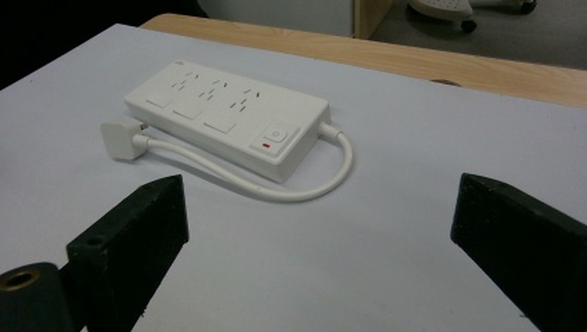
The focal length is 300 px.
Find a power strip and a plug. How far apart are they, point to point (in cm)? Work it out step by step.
Power strip: pixel (247, 119), depth ≈ 27.2 cm
Plug: pixel (121, 129), depth ≈ 27.6 cm
Offset across the image ≈ 11.8 cm
Depth offset = 27.6 - 27.2 = 0.4 cm
Distance = √(offset across the image² + depth offset²) = √(11.8² + 0.4²) = 11.8 cm
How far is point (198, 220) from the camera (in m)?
0.24
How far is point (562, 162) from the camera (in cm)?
22.8
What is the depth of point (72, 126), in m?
0.35
